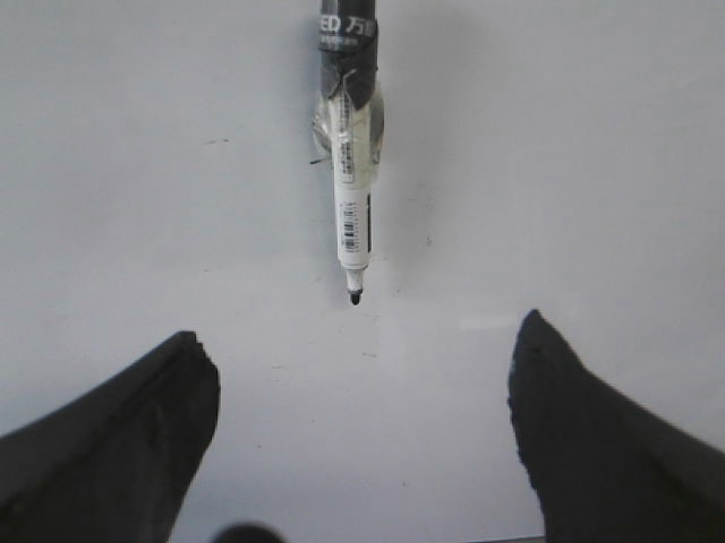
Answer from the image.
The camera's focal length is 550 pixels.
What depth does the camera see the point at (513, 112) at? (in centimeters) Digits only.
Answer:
23.8
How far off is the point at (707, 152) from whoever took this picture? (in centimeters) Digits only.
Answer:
25.2
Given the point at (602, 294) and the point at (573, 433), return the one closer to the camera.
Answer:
point at (573, 433)
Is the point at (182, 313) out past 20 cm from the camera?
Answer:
yes
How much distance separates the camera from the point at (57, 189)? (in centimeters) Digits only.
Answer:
23.8
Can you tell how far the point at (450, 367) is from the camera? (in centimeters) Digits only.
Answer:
29.6
